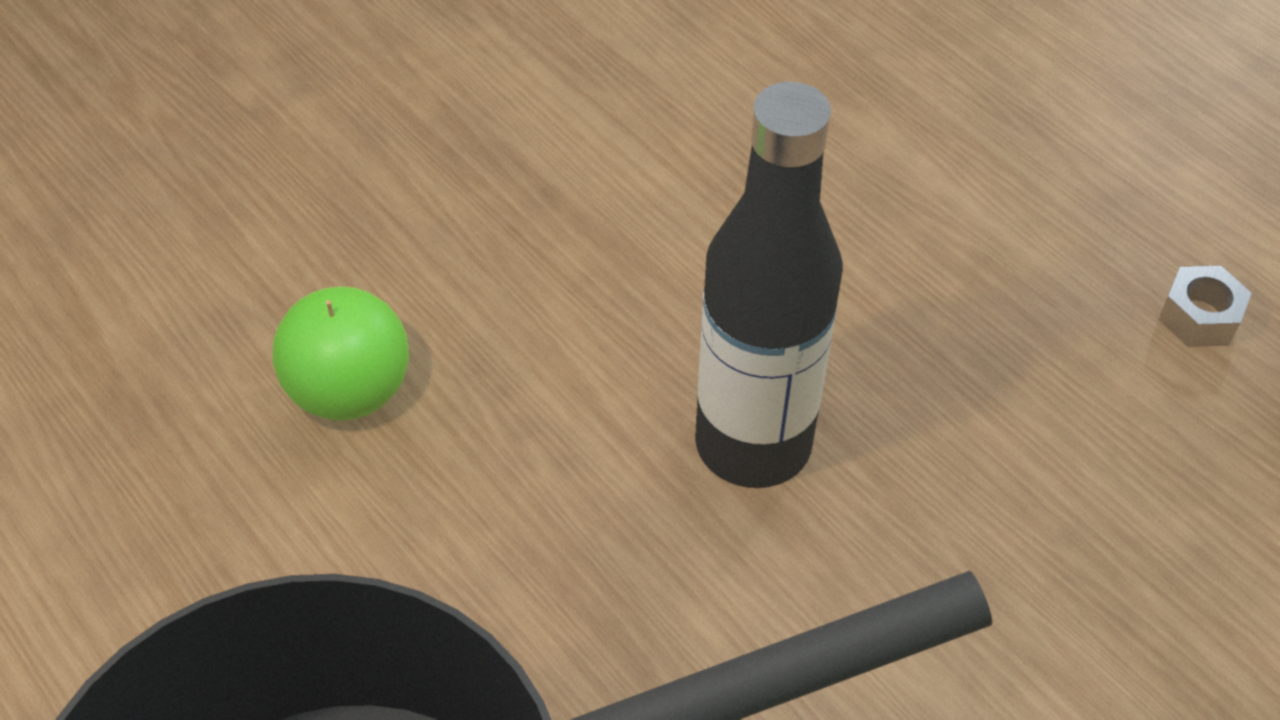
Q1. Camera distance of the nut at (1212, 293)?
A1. Somewhere near 84.2 cm.

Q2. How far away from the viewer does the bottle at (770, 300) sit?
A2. I'd say 66.2 cm.

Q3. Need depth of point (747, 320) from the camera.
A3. 67.3 cm or so.

